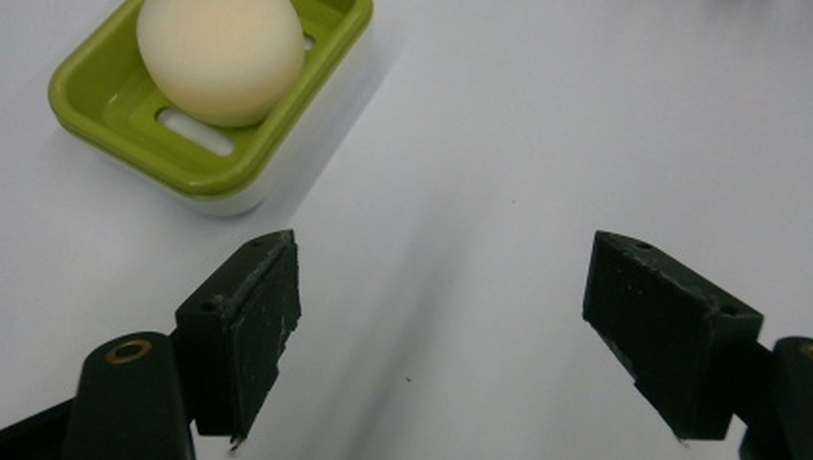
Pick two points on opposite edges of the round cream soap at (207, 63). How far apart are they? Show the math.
Real size ≈ 6.4 cm
Endpoints: (144, 63), (303, 63)
Apparent size = 303 − 144 = 159 px
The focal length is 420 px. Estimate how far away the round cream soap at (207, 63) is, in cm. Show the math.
Depth = focal length × real size / apparent size = 420 × 6.4 / 159 = 16.9 cm
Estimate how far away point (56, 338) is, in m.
0.169
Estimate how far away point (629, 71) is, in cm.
23.7
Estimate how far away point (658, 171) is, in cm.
21.7
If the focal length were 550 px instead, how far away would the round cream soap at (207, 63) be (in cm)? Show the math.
Depth = focal length × real size / apparent size = 550 × 6.4 / 159 = 22.1 cm
